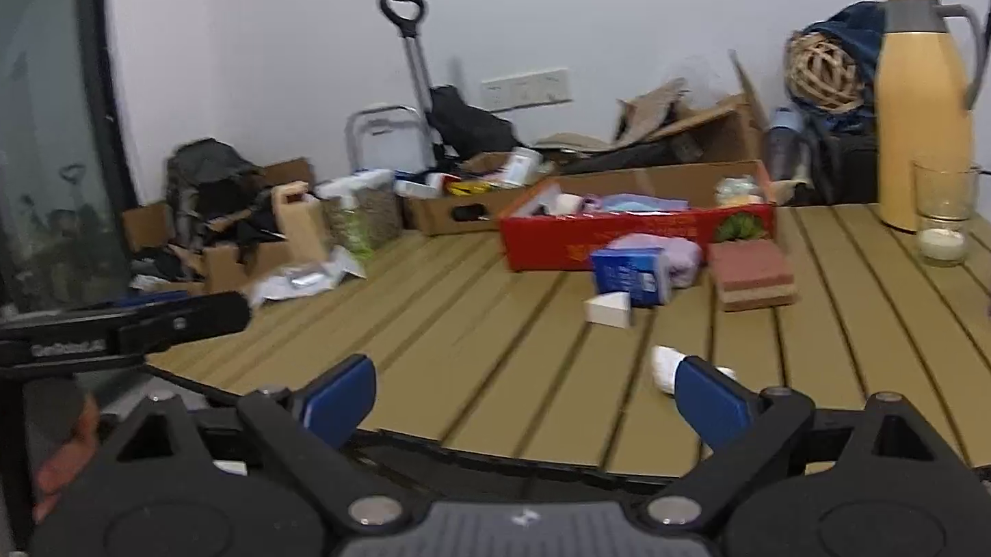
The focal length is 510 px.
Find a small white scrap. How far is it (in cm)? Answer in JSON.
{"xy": [611, 308], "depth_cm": 46.6}
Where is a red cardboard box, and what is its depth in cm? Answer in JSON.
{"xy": [535, 240], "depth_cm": 61.0}
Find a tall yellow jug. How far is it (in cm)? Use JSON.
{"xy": [927, 98], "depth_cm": 43.8}
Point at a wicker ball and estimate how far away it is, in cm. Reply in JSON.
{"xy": [820, 74], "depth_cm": 93.6}
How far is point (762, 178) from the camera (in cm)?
61.9
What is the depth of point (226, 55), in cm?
167.1
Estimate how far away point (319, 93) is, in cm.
159.0
